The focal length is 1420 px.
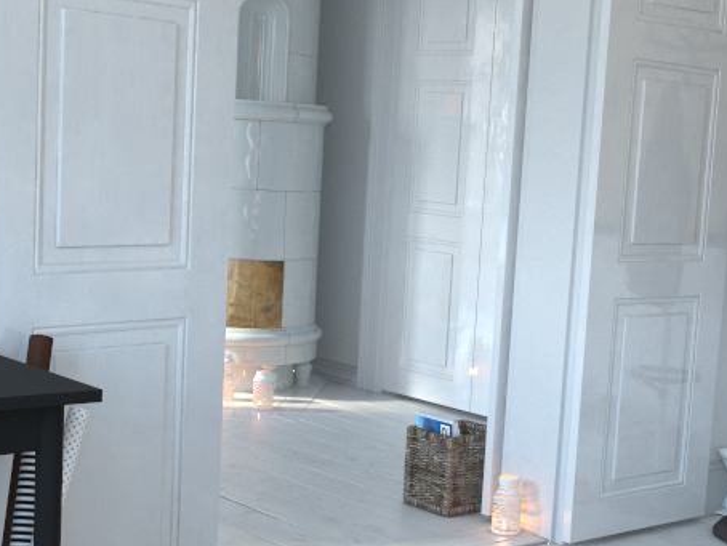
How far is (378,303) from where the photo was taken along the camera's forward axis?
6799mm

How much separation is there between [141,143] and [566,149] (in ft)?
5.11

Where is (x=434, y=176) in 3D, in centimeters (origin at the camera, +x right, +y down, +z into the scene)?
(33, -44, 649)

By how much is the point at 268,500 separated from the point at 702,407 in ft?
4.80

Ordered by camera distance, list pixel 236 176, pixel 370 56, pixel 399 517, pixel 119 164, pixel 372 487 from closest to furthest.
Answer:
pixel 119 164
pixel 399 517
pixel 372 487
pixel 236 176
pixel 370 56

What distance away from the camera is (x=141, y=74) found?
3150 millimetres

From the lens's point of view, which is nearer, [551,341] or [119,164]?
[119,164]

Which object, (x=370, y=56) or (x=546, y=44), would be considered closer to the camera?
(x=546, y=44)

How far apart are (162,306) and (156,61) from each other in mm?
546

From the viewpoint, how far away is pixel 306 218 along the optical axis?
664cm

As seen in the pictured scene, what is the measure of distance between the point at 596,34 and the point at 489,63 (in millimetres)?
2019

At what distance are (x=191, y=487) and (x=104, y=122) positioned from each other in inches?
35.0

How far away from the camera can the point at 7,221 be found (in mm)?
2932

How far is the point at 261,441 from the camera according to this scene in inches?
221

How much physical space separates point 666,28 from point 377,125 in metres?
2.64

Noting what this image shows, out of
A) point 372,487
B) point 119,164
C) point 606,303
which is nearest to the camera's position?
point 119,164

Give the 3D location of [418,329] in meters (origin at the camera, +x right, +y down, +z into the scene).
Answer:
(0.26, 0.26, 6.58)

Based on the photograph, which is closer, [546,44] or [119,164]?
[119,164]

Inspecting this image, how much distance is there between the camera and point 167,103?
10.5 ft

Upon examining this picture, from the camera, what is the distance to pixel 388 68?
22.0 feet

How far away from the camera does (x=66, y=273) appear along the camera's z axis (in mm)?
3057

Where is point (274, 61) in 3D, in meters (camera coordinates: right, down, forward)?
(-0.40, -0.96, 6.57)

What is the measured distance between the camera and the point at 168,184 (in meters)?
3.24
